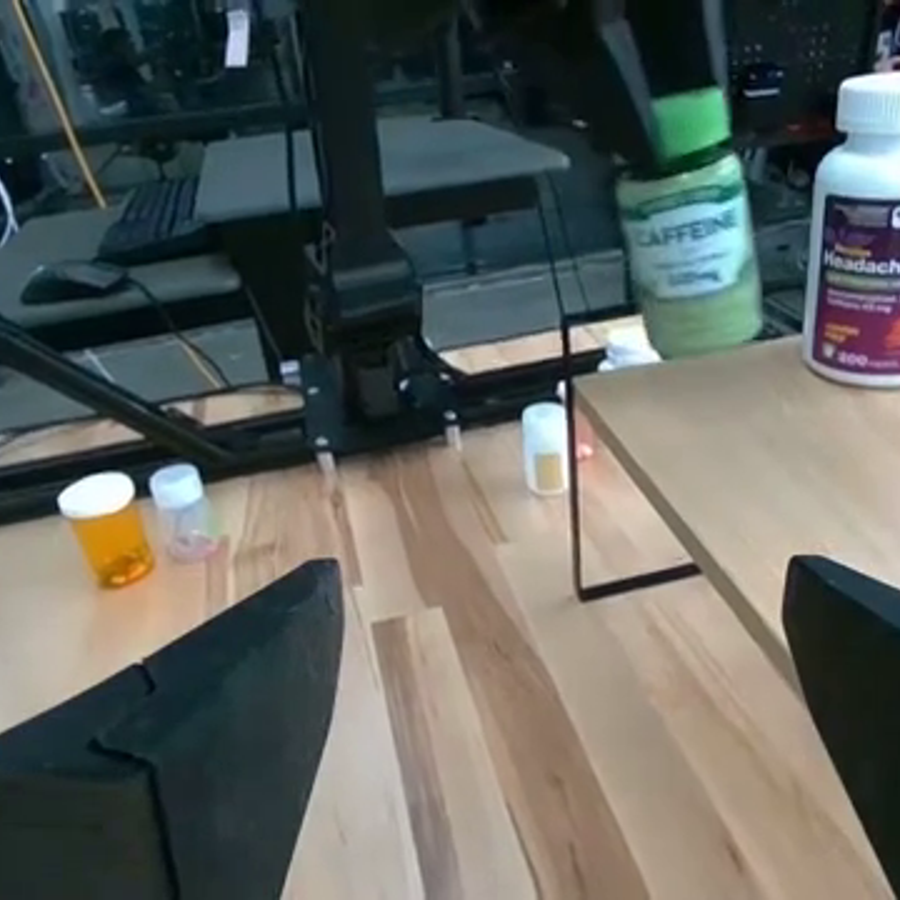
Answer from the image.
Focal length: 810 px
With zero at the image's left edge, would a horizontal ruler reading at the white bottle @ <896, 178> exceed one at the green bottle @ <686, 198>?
yes
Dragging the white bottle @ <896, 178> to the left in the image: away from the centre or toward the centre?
toward the centre
